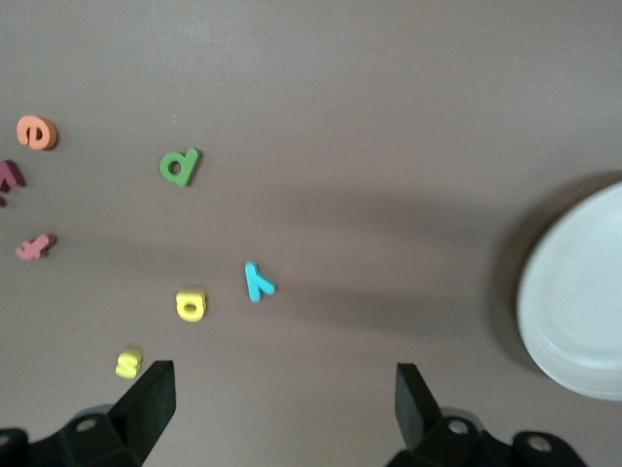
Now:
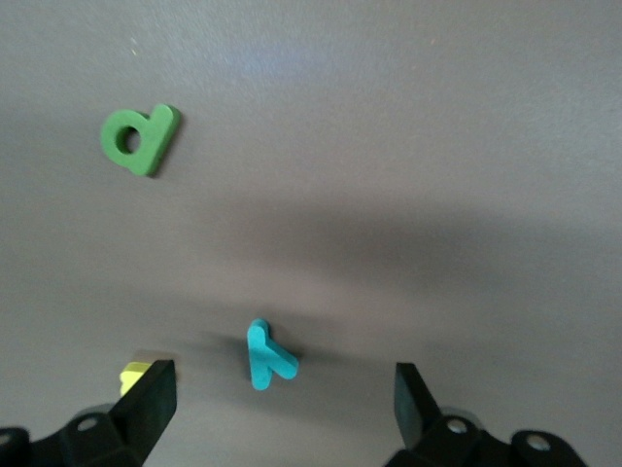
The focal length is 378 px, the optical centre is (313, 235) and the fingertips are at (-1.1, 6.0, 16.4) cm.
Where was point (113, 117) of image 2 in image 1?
[166, 156]
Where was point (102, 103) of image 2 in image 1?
[159, 148]
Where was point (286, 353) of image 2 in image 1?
[269, 280]
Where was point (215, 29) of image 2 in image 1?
[220, 108]
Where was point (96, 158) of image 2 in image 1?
[156, 177]
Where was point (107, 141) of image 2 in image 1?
[163, 169]
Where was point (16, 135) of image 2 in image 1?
[112, 166]
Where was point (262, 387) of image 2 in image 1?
[256, 301]
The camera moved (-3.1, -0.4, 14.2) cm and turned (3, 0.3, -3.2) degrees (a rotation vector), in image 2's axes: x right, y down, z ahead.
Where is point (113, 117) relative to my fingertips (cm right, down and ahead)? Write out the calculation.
In image 1: (166, 156)
Lens distortion: small
Without the rotation = (166, 156) rotated by (-3, -0.3, 3.2) degrees = (169, 168)
Parallax in x = 169 − 113 = 56 px
Pixels from centre = 169 − 313 = -144 px
Depth = (focal length × move right − pixels from centre × move ahead) / parallax = (378 × (-3.1) − (-144) × 14.2) / 56 = (-1171.8 − (-2044.8)) / 56 = 873 / 56 = 15.6 cm
Right of the camera = (x − centre x) × depth / focal length = (113 − 313) × 15.6 / 378 = -8.3 cm
Down from the camera = (y − centre y) × depth / focal length = (117 − 235) × 15.6 / 378 = -4.9 cm
Offset = (right, down, depth) − fingertips = (-8.3, -4.9, 15.6) − (-1.1, 6.0, 16.4) = (-7.2, -10.9, -0.8) cm
Would closing now pinch that exact spot? no
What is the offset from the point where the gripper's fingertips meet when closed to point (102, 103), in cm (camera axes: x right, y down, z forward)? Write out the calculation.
In image 1: (159, 148)
Lens distortion: small
Without the rotation = (159, 148) rotated by (-3, -0.3, 3.2) degrees = (163, 160)
Parallax in x = 163 − 102 = 61 px
Pixels from centre = 163 − 313 = -150 px
Depth = (focal length × move right − pixels from centre × move ahead) / parallax = (378 × (-3.1) − (-150) × 14.2) / 61 = (-1171.8 − (-2130)) / 61 = 958.2 / 61 = 15.7 cm
Right of the camera = (x − centre x) × depth / focal length = (102 − 313) × 15.7 / 378 = -8.8 cm
Down from the camera = (y − centre y) × depth / focal length = (103 − 235) × 15.7 / 378 = -5.5 cm
Offset = (right, down, depth) − fingertips = (-8.8, -5.5, 15.7) − (-1.1, 6.0, 16.4) = (-7.7, -11.5, -0.7) cm
Would closing now pinch that exact spot? no
